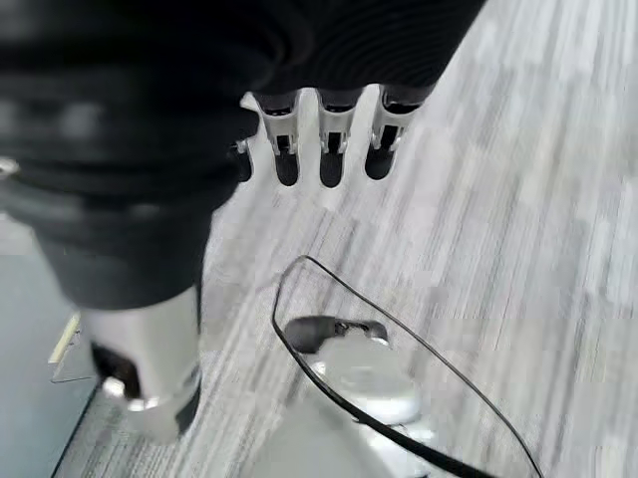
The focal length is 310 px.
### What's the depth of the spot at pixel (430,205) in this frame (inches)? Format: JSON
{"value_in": 25.0}

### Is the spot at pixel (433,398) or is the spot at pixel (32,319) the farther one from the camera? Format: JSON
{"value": "spot at pixel (433,398)"}

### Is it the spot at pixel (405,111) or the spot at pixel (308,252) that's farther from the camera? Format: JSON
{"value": "spot at pixel (308,252)"}

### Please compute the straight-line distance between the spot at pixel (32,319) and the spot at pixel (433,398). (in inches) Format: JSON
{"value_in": 22.6}

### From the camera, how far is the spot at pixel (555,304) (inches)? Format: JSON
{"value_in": 22.0}

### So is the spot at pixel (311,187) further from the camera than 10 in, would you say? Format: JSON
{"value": true}

